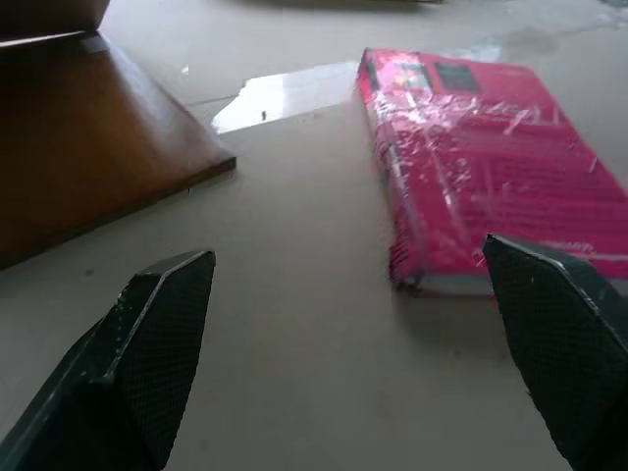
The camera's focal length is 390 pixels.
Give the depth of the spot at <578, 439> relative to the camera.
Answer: 6 cm
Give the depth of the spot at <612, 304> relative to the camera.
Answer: 6 cm
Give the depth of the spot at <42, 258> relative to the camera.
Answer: 18 cm
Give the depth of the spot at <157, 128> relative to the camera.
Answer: 24 cm
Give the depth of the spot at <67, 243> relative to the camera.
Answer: 19 cm
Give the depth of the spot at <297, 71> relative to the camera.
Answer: 34 cm
